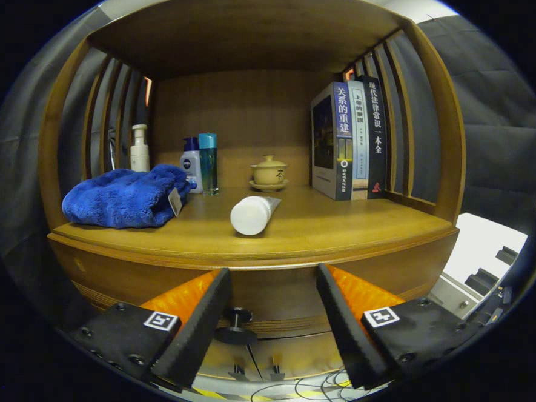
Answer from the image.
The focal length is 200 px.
To put the folded blue towel seen at (x=127, y=197) where the lidded tea cup is, should it go right or left in the photo?
Right

Is the white tube slimmer than 5 cm? True or false?
True

Toward the white pump bottle seen at (x=140, y=148), does the white tube need to move up or down in the image?
Up

Against the drawer seen at (x=266, y=305), is the lidded tea cup down or up in the picture?
Up

